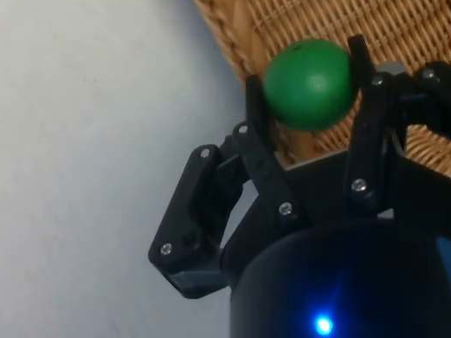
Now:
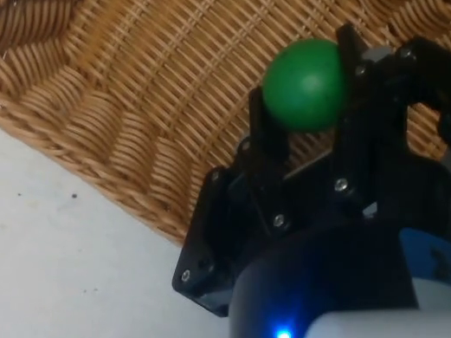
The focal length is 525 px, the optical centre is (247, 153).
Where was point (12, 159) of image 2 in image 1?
out of view
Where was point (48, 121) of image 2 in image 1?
out of view
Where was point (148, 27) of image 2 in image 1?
out of view
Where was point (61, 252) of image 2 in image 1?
[78, 34]
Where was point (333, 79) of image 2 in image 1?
moved
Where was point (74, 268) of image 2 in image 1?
[85, 54]
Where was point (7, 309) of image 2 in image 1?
[3, 69]
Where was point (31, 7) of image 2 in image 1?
out of view
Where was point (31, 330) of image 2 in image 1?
[19, 99]
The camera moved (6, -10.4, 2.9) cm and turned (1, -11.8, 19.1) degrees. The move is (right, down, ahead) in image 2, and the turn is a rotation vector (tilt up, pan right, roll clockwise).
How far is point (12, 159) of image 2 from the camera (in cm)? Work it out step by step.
Match in image 1: out of view, so can't triangulate
Depth ≈ 31.2 cm
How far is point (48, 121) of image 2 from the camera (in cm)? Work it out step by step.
Match in image 1: out of view, so can't triangulate
Depth ≈ 24.7 cm
